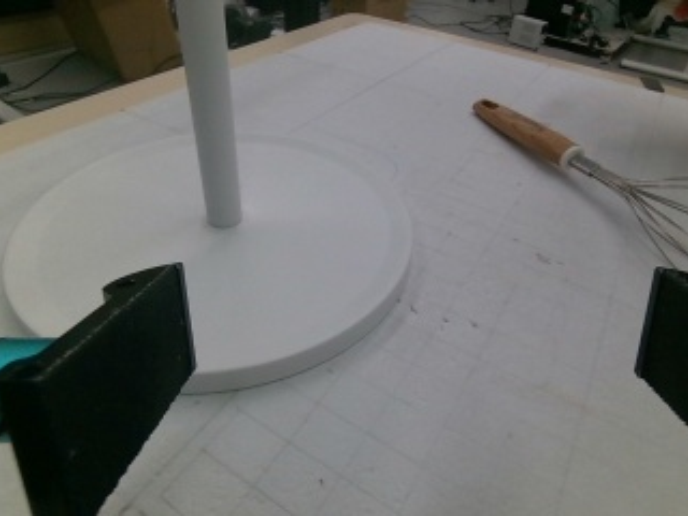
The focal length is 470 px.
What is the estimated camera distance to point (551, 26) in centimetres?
298.2

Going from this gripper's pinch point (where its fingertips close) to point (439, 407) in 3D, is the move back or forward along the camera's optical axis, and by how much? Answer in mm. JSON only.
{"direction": "forward", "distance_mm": 78}

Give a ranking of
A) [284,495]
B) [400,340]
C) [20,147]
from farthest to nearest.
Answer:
[20,147]
[400,340]
[284,495]

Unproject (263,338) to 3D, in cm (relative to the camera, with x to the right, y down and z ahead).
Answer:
(-3.4, 3.4, 20.1)

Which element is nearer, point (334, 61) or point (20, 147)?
point (20, 147)

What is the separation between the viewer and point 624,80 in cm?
53.8

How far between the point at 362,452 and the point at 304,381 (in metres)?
0.039

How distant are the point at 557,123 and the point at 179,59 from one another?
2089 millimetres

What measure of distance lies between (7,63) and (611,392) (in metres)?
2.619

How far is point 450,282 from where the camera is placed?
0.250m

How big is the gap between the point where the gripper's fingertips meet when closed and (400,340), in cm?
10.9

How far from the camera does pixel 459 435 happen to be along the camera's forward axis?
0.182 metres

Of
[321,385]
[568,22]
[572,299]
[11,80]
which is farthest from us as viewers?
[568,22]

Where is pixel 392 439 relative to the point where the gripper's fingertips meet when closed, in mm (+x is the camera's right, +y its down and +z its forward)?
(3, 63, 67)

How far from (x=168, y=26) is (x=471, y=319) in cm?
220.4

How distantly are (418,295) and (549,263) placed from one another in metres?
0.086

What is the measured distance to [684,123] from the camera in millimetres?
446

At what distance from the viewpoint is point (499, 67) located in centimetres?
53.5

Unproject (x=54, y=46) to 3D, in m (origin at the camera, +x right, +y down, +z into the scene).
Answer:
(-1.374, -1.010, 2.281)

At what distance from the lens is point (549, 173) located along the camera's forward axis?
34.9cm

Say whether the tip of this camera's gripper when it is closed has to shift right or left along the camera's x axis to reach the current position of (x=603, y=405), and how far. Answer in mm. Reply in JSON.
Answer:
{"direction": "right", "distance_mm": 96}

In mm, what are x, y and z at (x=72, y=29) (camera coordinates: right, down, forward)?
(-1176, -993, 2071)

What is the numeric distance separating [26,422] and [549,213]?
1.012 feet

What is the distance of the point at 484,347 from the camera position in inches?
8.51

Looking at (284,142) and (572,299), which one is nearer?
(572,299)

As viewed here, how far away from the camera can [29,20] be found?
2.172 metres

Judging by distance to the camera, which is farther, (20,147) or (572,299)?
(20,147)
